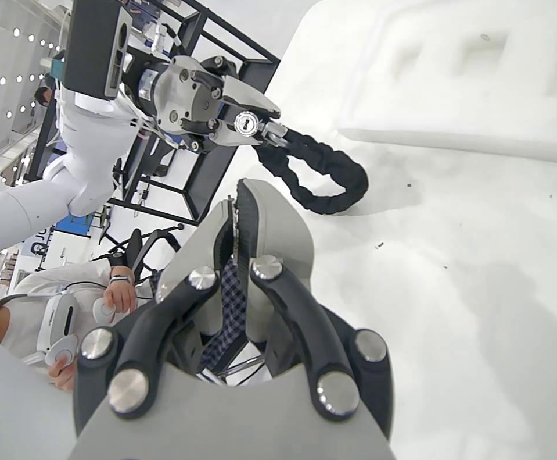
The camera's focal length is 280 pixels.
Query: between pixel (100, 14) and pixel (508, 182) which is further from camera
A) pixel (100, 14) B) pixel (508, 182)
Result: B
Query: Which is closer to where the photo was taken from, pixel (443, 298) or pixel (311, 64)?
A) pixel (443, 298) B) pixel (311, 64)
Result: A
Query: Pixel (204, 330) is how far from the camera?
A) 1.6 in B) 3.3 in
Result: B
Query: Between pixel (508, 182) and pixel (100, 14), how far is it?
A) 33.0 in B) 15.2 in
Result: B
